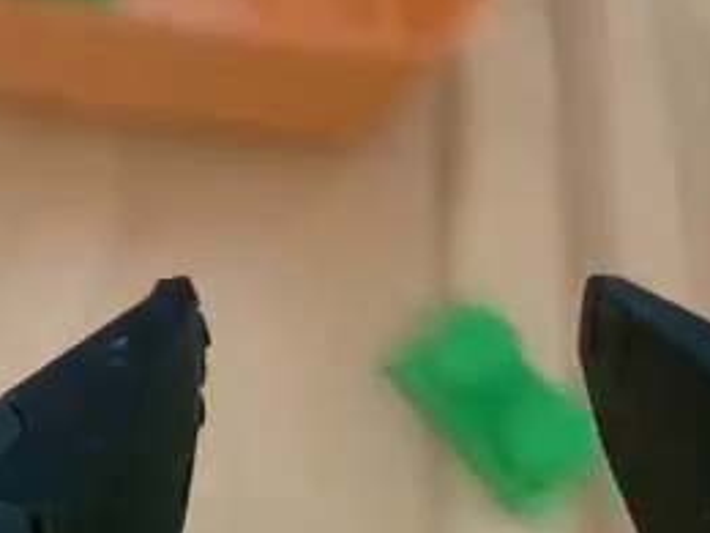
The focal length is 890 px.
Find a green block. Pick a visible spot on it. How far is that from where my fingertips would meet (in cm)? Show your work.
Where the fingertips would meet: pixel (393, 322), depth: about 11.0 cm
Green block: pixel (517, 427), depth: about 25.2 cm
Ahead = object depth - fingertip depth = 25.2 - 11.0 = 14.2 cm
Right of the fingertips: about 4.9 cm
Down from the fingertips: about 5.5 cm
Straight-line distance = sqrt(ahead^2 + right^2 + down^2) = sqrt(14.2^2 + 4.9^2 + 5.5^2) = 16.0 cm
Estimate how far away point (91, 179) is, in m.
0.303
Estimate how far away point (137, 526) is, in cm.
7.9
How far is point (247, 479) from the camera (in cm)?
26.5
